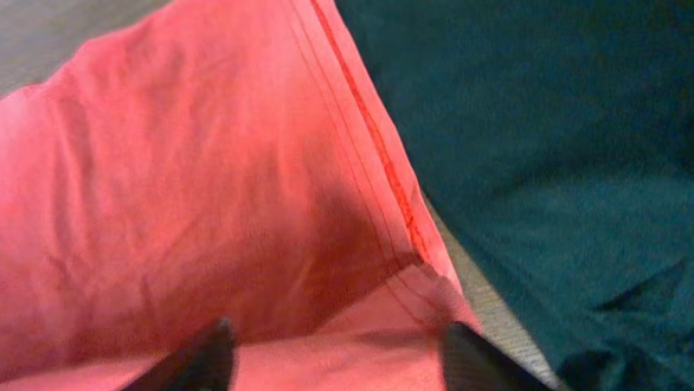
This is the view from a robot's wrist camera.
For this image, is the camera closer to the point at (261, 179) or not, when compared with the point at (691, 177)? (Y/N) N
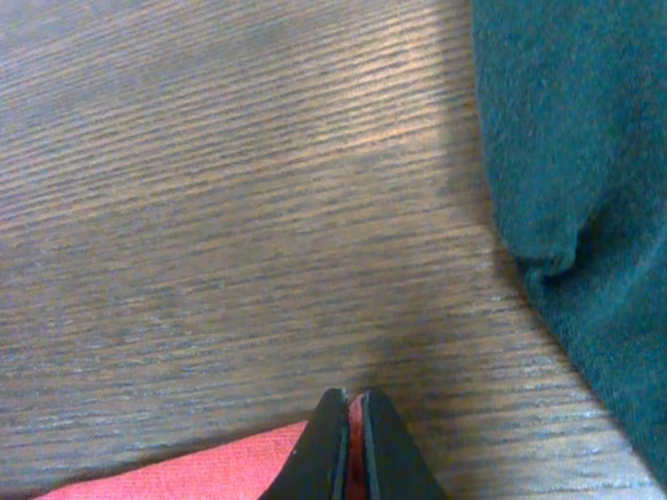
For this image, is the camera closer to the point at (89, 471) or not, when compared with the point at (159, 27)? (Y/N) Y
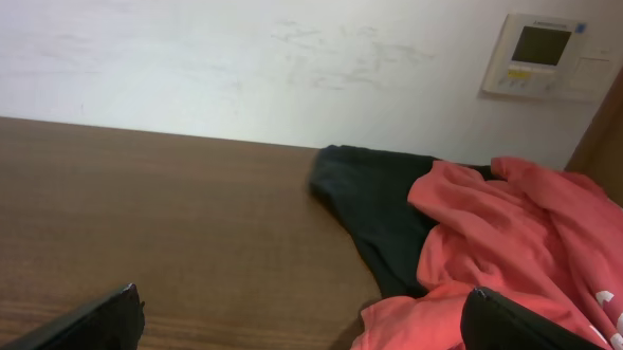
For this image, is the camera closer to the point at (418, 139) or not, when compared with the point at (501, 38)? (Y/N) N
